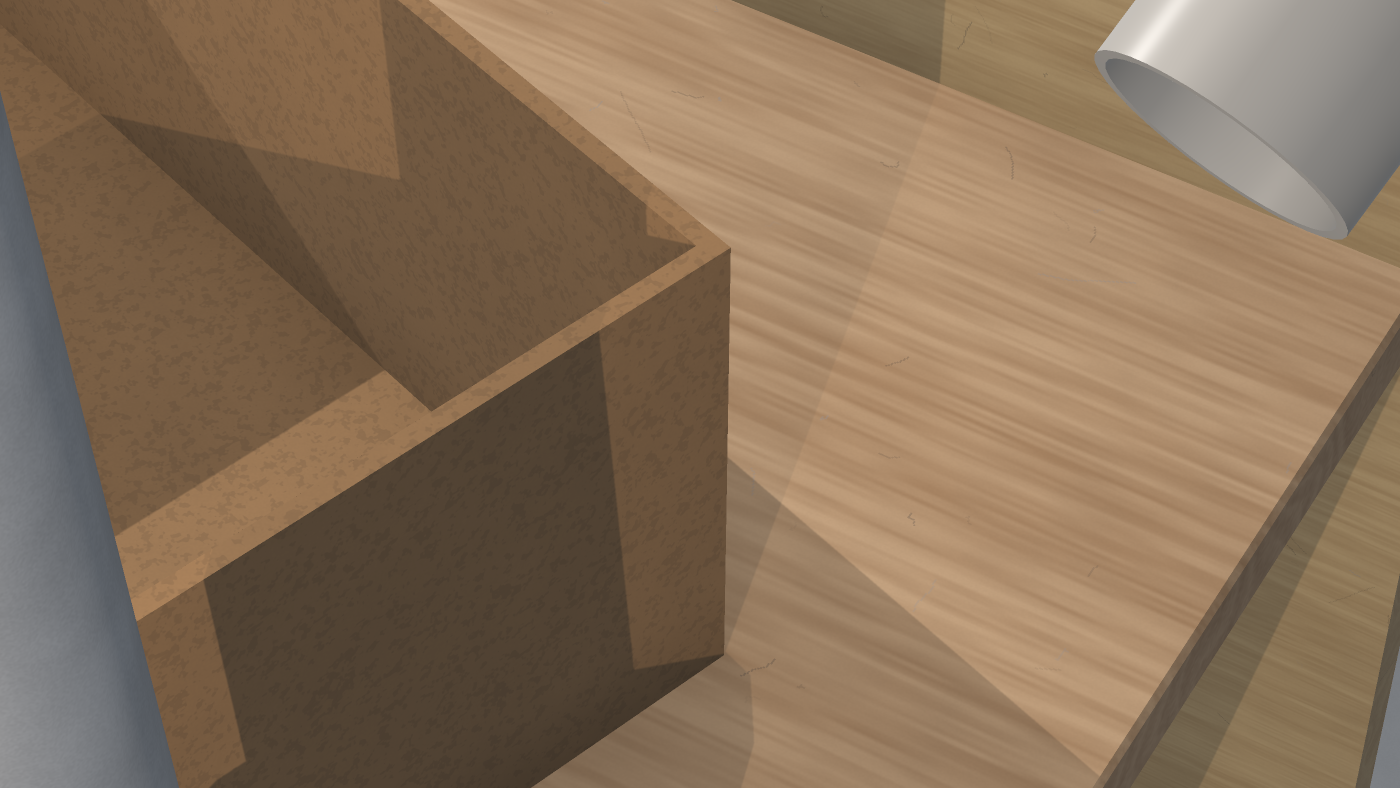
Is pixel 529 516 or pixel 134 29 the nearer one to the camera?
pixel 529 516

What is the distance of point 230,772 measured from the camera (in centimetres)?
105.1

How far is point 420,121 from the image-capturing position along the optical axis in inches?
45.61

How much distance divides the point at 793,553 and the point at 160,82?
253mm

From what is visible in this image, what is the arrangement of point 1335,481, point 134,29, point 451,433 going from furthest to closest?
1. point 1335,481
2. point 134,29
3. point 451,433

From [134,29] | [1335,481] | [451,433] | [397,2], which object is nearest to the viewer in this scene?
[451,433]

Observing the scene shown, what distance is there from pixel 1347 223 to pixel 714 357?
0.247 metres

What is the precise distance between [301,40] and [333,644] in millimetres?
221

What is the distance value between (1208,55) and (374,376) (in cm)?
44.7

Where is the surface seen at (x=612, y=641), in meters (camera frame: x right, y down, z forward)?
(-0.024, 0.069, 1.146)

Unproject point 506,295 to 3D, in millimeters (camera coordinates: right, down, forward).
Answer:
(-55, -28, 1172)

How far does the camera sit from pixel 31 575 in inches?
26.74

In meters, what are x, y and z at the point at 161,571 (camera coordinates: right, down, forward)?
(-0.158, 0.052, 1.211)

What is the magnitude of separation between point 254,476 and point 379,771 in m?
0.162

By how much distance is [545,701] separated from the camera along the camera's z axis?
1.140 m

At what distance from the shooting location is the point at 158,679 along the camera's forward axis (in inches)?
39.55

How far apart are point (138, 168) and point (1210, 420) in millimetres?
352

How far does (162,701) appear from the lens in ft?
3.318

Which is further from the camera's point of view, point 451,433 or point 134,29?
point 134,29

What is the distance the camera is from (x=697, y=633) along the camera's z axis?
117.7 centimetres

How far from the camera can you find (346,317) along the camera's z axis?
1268 millimetres

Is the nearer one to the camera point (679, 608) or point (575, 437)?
point (575, 437)

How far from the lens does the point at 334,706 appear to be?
1.067 metres
